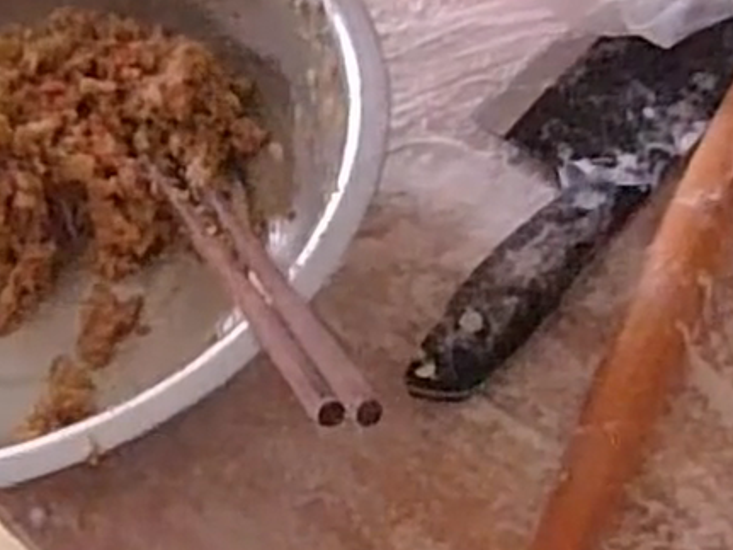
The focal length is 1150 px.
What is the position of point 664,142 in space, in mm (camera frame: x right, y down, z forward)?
(119, -54, 466)

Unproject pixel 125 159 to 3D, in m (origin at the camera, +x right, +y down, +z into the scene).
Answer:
(-0.095, -0.045, 0.443)

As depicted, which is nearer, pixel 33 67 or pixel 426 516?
pixel 426 516

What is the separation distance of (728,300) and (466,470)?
121 millimetres

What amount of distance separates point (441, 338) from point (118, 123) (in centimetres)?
16.4

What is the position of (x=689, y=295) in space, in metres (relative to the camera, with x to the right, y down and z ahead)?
(0.112, 0.007, 0.408)

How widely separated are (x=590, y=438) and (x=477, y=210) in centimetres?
11.3

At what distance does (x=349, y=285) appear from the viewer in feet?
1.454

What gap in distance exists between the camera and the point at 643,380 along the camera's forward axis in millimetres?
398

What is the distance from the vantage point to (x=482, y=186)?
469 millimetres

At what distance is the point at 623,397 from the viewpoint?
0.395m

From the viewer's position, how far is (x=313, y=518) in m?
0.388

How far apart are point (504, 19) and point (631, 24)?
82mm

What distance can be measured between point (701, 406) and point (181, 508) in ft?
0.599

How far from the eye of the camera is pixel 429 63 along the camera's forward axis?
0.509m

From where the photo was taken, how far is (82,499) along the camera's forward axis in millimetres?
395

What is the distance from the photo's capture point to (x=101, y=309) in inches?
16.87

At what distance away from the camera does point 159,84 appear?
459 mm

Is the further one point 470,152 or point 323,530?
point 470,152

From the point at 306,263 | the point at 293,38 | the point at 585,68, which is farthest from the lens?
the point at 585,68

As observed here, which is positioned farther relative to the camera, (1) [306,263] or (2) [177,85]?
(2) [177,85]

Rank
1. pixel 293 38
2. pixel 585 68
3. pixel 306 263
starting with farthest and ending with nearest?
pixel 585 68
pixel 293 38
pixel 306 263

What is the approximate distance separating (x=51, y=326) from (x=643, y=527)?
0.226 metres
